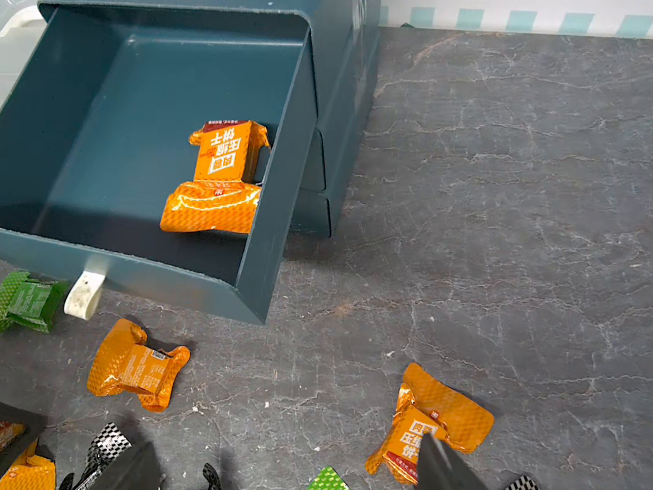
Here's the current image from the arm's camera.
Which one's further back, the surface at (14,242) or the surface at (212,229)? surface at (212,229)
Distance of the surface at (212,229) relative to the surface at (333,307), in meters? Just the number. 0.163
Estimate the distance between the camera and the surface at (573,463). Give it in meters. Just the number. 0.305
